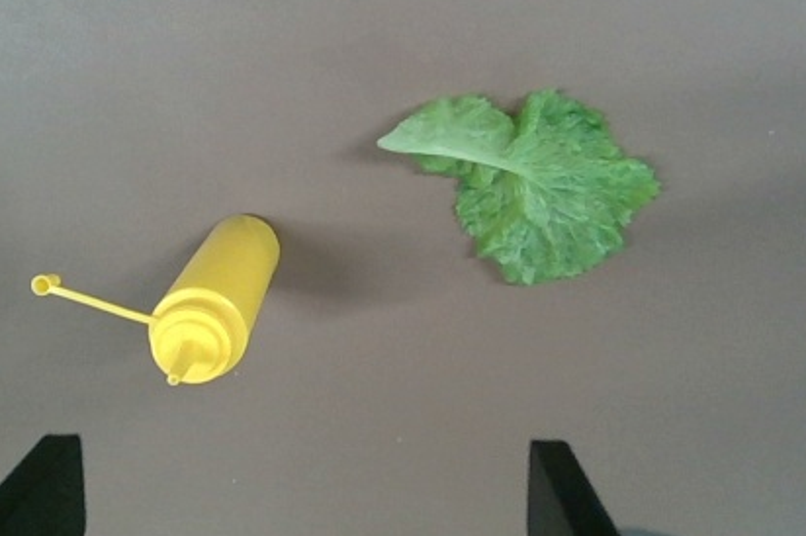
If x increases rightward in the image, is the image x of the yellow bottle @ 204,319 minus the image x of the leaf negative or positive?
negative
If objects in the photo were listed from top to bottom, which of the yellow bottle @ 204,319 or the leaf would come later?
the yellow bottle
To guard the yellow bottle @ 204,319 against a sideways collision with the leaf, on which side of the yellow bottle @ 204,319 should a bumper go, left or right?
right
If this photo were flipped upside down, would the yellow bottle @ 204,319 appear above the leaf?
yes
